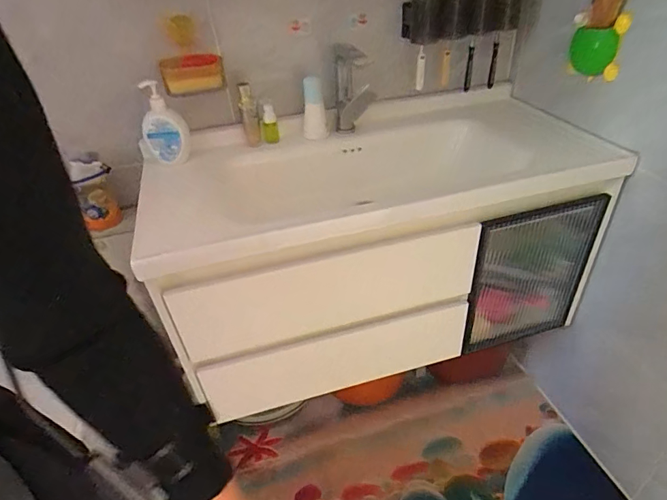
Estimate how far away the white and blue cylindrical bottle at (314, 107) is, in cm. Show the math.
Opposite edges: (308, 75), (317, 140)
Real size ≈ 16.2 cm
Size in the image = √((317 - 308)² + (140 - 75)²) = 66 px
Focal length ≈ 430 px
Depth = focal length × real size / size in the image = 430 × 16.2 / 66 = 105.5 cm
